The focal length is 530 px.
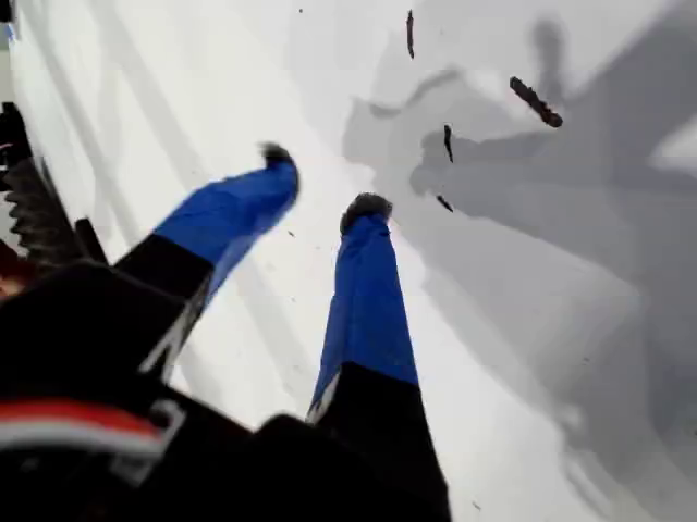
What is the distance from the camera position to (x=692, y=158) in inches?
3.96

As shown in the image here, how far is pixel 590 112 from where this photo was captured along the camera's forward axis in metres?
0.112

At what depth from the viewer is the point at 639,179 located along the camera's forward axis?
109 mm

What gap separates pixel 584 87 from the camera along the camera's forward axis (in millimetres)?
111
